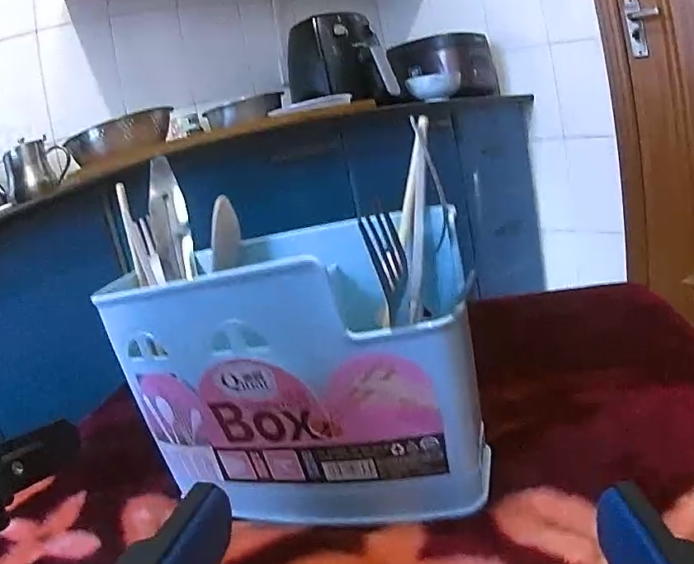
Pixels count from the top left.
If I'm looking through this camera, how far away is the point at [543, 175] in millimetres? Leave out the unit. 1495
Find the distance between the point at [451, 410] and the camera. Report lengths in millimetres. Leave out the unit. 214
The point at [131, 177] closer than 400 mm to the lens? Write 1 for yes and 0 for no. 0
How long would a straight line from the point at [131, 177] to the point at [486, 436] be in millimetres? Leave out the unit. 619
Quick one: depth of the point at [77, 551] in millimetres? Leave out the unit. 247
what depth is the point at [486, 436] at
Report lengths in millimetres. Leave out the unit. 285
Quick one: depth of the point at [431, 528] in millimetres? Leave out the unit. 219
